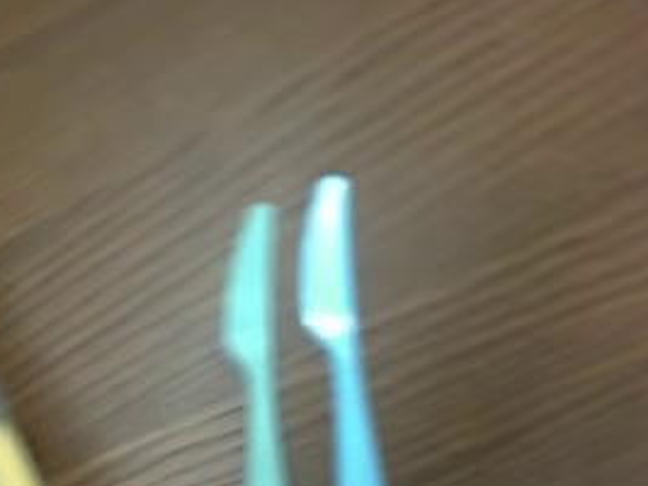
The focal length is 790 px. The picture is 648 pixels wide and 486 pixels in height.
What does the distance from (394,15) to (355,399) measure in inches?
7.21

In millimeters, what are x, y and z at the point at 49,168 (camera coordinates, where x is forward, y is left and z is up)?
(390, 141, 39)

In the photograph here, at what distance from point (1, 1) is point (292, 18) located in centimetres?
15.4

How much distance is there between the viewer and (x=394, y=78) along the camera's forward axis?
39.4 cm

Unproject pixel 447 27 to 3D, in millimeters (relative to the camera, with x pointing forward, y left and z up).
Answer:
(396, -55, 100)

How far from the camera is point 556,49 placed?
0.395m

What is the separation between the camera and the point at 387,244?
0.384m

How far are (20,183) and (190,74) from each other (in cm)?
10.3

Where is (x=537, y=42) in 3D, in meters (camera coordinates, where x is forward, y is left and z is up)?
(0.395, -0.094, 0.091)

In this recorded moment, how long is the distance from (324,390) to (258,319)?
0.148ft

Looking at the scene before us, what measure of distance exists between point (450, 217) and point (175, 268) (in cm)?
13.1

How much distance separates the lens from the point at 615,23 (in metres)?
0.396

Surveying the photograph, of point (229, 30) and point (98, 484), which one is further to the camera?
point (229, 30)

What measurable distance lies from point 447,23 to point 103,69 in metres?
0.169

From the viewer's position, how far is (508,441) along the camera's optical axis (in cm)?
37.3

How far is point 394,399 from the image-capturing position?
376mm

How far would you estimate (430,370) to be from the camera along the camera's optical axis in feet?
1.238

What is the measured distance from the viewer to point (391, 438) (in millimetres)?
373

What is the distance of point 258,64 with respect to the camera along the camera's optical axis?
0.395 metres

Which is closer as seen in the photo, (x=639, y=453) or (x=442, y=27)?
(x=639, y=453)
